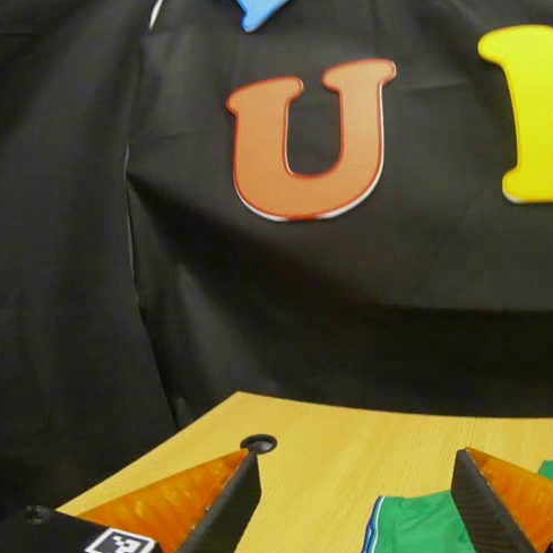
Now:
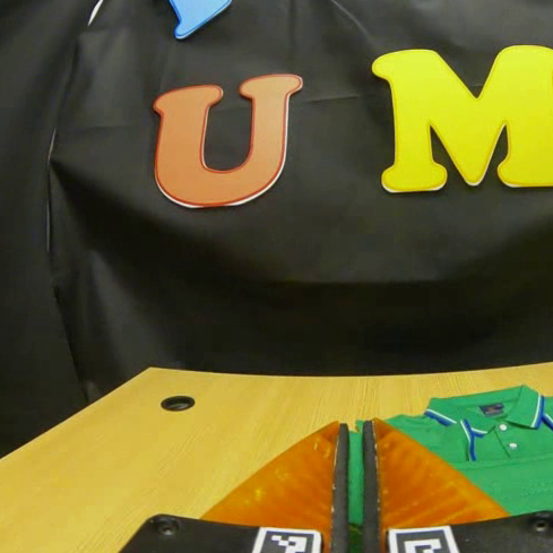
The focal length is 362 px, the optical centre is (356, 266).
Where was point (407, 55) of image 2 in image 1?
[521, 33]
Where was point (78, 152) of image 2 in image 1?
[154, 162]
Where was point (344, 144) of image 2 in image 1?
[456, 144]
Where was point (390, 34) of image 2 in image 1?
[495, 9]
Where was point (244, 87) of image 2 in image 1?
[328, 77]
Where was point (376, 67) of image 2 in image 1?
[483, 47]
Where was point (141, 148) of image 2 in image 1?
[219, 154]
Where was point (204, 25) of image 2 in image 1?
[272, 14]
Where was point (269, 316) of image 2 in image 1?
[373, 344]
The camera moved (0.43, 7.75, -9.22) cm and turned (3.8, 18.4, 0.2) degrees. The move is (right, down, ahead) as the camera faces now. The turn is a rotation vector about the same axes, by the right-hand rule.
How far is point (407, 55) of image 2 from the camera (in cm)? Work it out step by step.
Same point in image 1: (521, 33)
Lens distortion: too large to triangulate
Estimated depth: about 53.9 cm
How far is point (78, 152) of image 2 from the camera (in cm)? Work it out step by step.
Same point in image 1: (154, 162)
Lens distortion: too large to triangulate
Estimated depth: about 56.0 cm
